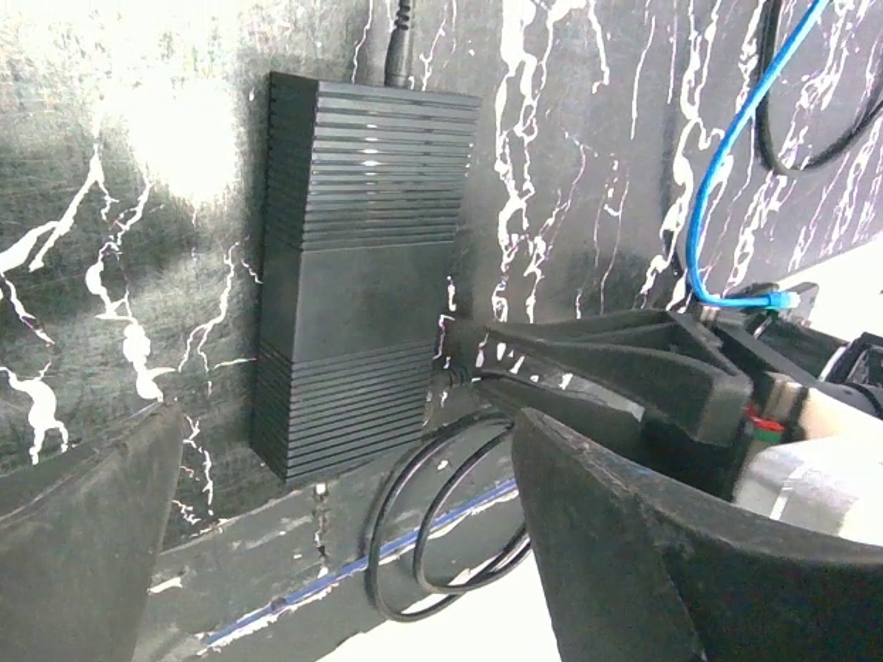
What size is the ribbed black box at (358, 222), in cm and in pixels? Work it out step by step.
True size ≈ 13.8 cm
Edges: (329, 472), (375, 87)
Apparent size = √((375 − 329)² + (472 − 87)²) = 388 px
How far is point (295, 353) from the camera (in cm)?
20.7
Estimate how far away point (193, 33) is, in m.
0.172
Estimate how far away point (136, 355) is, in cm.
20.2
